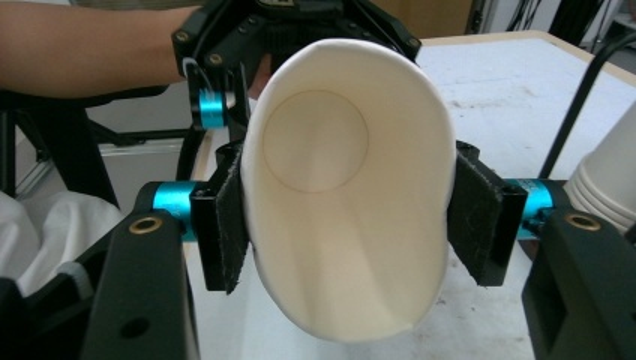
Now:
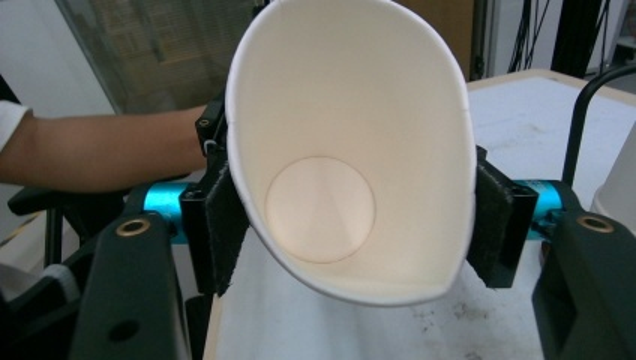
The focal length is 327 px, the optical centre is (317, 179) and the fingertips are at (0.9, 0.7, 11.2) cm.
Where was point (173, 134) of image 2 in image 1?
[146, 38]
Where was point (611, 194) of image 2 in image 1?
[600, 162]
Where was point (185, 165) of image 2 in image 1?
[161, 76]
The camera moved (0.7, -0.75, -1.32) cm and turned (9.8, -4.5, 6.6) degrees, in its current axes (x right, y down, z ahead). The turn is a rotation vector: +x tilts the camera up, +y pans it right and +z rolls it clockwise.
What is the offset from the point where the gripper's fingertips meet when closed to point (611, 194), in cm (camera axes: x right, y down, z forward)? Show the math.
In image 1: (600, 162)
Lens distortion: small
Corrected for the turn = (600, 162) rotated by (-9.8, 4.5, -6.6) degrees = (646, 182)
Disparity in x = 646 − 611 = 35 px
Pixels from centre = 646 − 317 = 329 px
Depth = (focal length × move right − pixels from centre × move ahead) / disparity = (327 × 0.7 − 329 × (-1.32)) / 35 = (228.9 − (-434.28)) / 35 = 663.18 / 35 = 18.9 cm
Right of the camera = (x − centre x) × depth / focal length = (611 − 317) × 18.9 / 327 = 17.0 cm
Down from the camera = (y − centre y) × depth / focal length = (194 − 179) × 18.9 / 327 = 0.9 cm
Offset = (right, down, depth) − fingertips = (17.0, 0.9, 18.9) − (0.9, 0.7, 11.2) = (16.1, 0.2, 7.7) cm
Is that point where the fingertips would close? no
